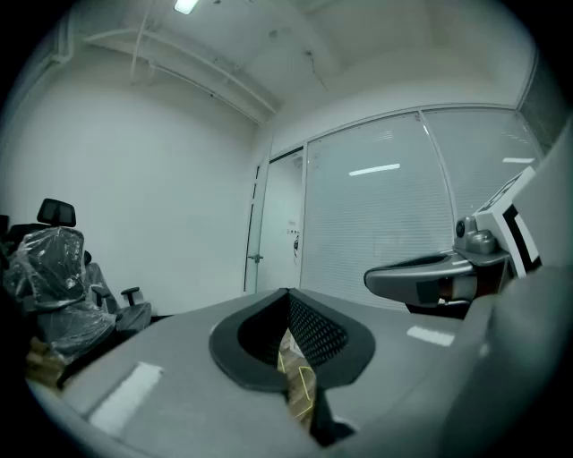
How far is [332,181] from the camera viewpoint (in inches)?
42.35

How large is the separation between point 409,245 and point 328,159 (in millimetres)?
945

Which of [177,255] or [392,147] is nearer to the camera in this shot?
[392,147]

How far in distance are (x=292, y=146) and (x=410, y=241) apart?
4.780 feet

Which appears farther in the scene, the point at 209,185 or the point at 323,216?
the point at 209,185

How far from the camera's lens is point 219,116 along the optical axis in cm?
153.6

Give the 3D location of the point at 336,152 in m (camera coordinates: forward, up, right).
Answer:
(1.076, 0.671, 0.442)

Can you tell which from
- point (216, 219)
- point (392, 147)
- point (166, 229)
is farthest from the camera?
point (216, 219)

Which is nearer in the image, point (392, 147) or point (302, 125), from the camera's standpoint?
point (392, 147)

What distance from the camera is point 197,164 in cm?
138.4

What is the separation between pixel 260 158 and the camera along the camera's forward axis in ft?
5.937

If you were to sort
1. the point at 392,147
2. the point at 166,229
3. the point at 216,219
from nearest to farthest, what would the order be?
the point at 392,147 → the point at 166,229 → the point at 216,219

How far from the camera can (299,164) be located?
149.7 centimetres

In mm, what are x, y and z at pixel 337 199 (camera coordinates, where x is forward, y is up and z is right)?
(1032, 229, 411)

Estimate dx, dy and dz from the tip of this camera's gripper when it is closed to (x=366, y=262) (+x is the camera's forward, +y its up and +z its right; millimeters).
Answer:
(730, -190, 545)

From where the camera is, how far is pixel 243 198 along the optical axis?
6.128ft

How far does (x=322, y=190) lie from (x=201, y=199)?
1361 mm

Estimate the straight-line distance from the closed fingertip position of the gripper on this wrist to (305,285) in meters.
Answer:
1.103

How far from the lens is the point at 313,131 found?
4.156ft

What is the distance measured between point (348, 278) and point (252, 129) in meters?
2.543

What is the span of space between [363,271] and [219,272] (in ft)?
5.172

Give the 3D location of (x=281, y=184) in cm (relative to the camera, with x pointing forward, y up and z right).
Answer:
(162.8, 53.1, -6.3)

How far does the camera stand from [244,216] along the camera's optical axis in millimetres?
1842

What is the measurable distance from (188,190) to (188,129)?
0.825 meters

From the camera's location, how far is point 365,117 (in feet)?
2.968

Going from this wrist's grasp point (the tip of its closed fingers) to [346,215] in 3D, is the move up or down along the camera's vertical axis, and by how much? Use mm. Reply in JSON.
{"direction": "up", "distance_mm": 147}

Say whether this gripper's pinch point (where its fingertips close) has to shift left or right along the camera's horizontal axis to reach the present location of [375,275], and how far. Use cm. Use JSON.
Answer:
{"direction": "right", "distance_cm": 8.4}
